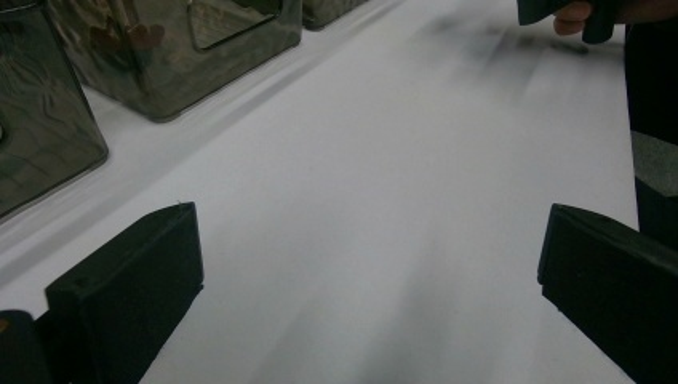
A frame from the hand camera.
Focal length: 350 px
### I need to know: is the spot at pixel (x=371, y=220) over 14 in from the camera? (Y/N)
N.

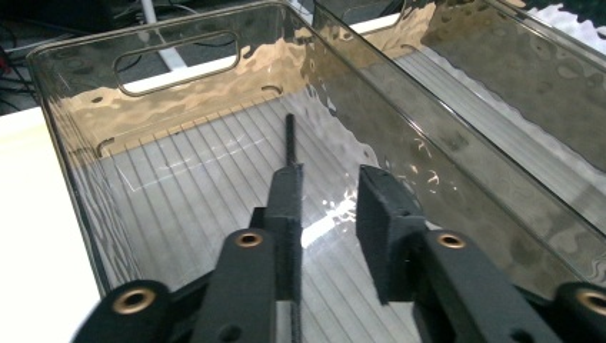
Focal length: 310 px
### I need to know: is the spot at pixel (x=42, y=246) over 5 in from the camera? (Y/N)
Y.

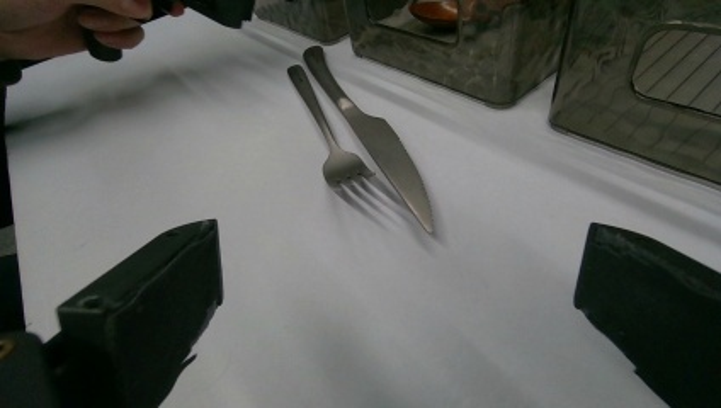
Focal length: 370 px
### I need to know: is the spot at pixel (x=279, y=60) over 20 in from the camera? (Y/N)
N.

